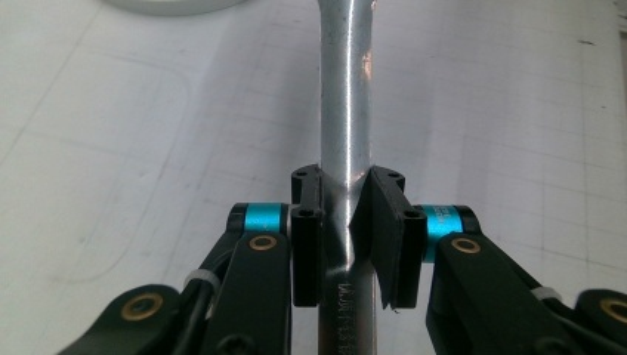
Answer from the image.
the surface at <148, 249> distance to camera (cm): 18
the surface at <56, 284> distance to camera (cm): 17
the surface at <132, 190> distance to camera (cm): 19
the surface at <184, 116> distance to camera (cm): 21
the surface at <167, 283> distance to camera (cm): 17
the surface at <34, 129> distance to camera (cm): 21
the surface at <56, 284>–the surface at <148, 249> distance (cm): 5
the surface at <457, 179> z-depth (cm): 19
